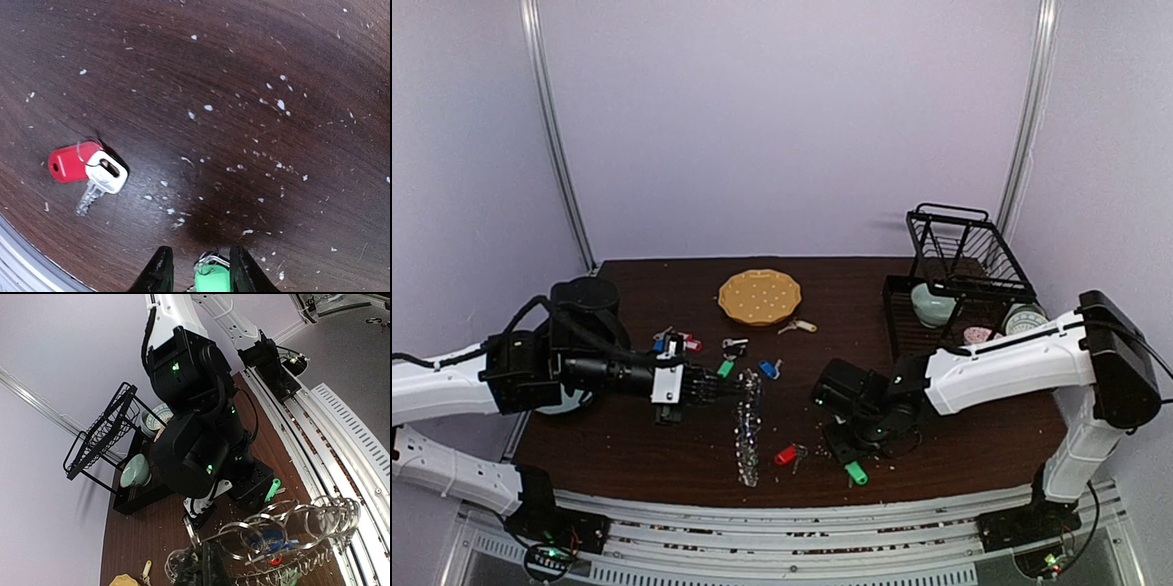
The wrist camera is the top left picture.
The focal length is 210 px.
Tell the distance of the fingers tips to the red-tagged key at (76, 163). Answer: About 9.0 cm from the red-tagged key at (76, 163).
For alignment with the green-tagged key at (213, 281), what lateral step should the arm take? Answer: 0.8 cm right or so.
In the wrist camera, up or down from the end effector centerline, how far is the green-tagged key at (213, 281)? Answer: Around 3.6 cm down, I think.
